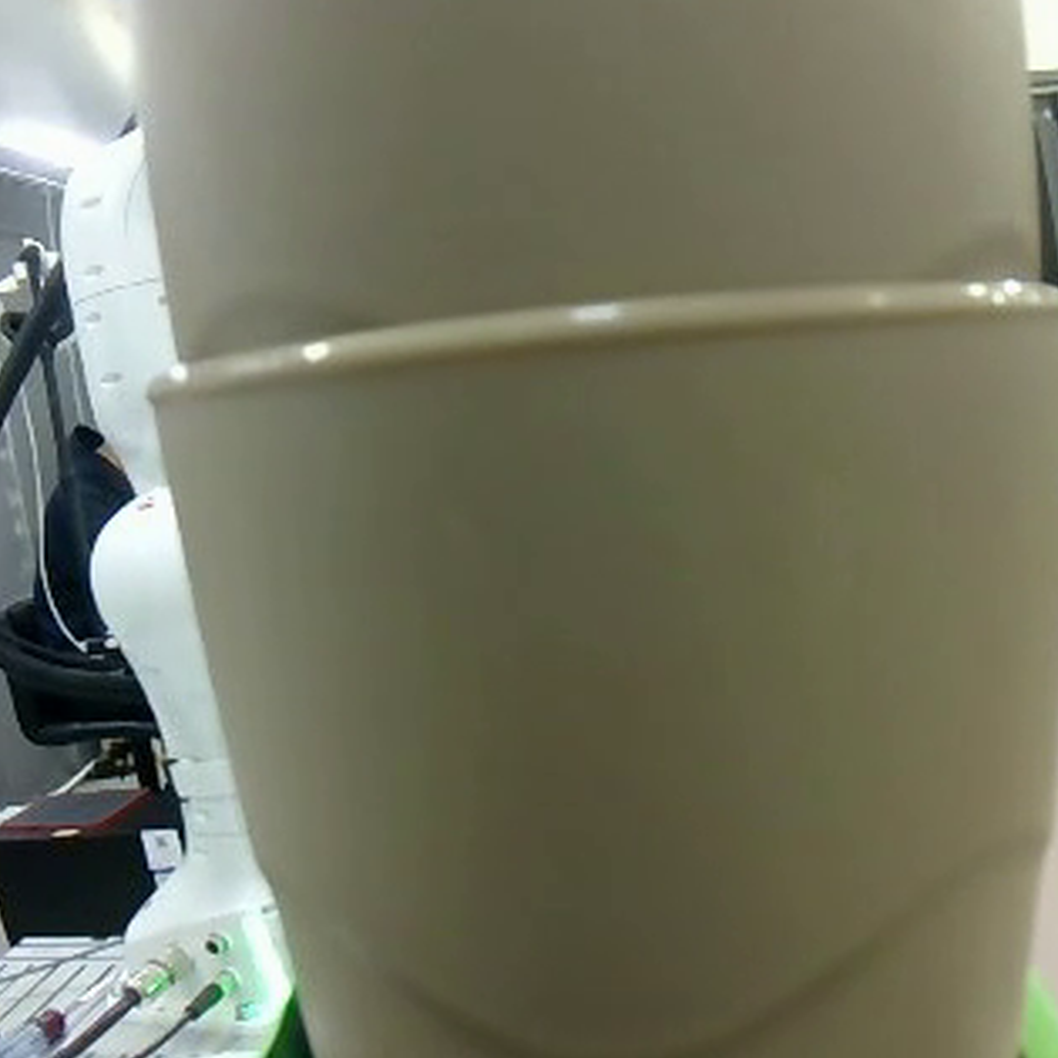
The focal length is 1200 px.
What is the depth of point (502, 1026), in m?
0.076
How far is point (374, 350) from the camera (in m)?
0.065
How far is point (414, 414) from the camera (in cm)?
6.4
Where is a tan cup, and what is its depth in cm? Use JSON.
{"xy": [633, 626], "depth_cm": 6.6}
